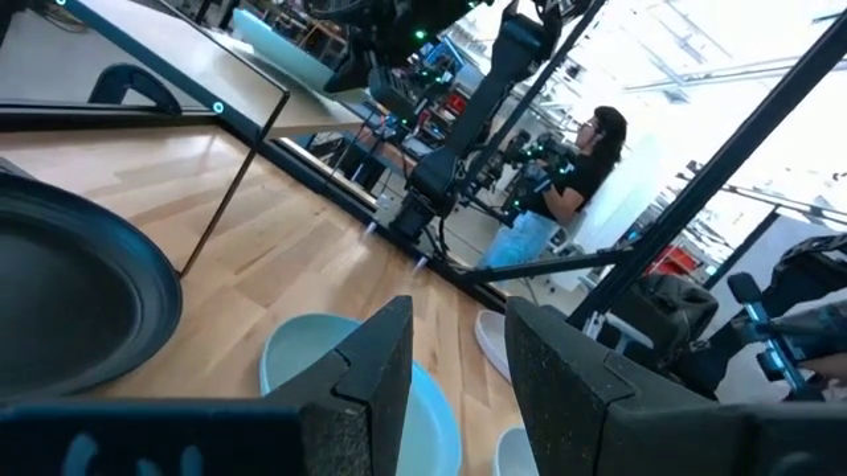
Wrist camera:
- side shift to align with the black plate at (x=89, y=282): Left 242 mm.
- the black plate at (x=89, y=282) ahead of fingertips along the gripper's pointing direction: 166 mm.
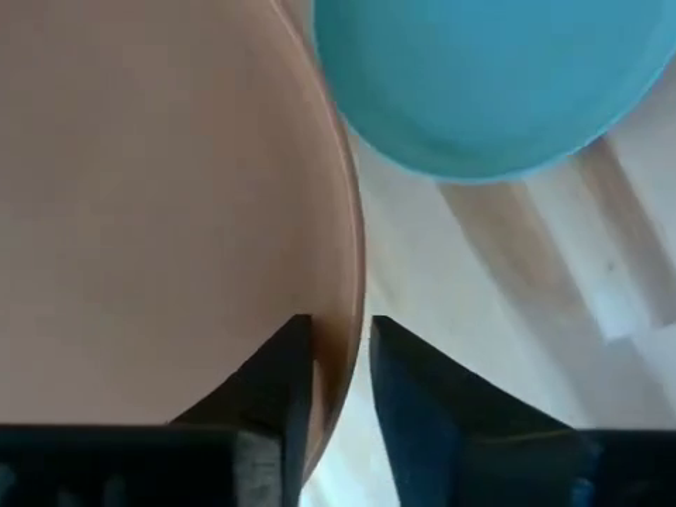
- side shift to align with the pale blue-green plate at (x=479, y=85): Right 86 mm.
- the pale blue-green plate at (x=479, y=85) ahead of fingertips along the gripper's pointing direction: 176 mm.
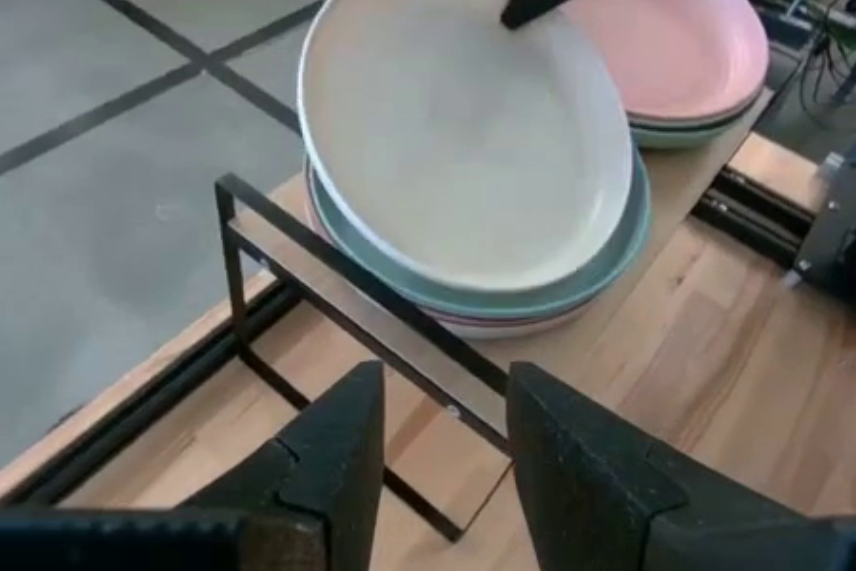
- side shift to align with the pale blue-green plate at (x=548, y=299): Right 61 mm.
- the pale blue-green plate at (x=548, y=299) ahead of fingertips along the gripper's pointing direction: 178 mm.
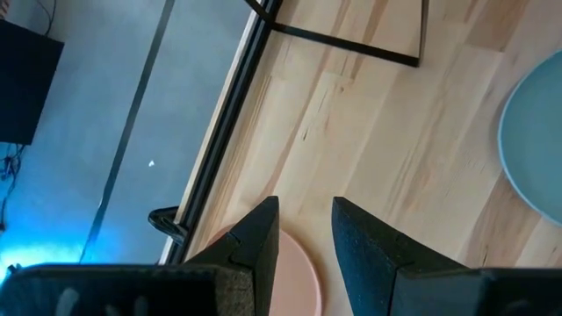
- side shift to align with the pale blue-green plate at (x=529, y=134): Right 229 mm.
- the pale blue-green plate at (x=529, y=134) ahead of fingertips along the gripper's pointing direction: 170 mm.
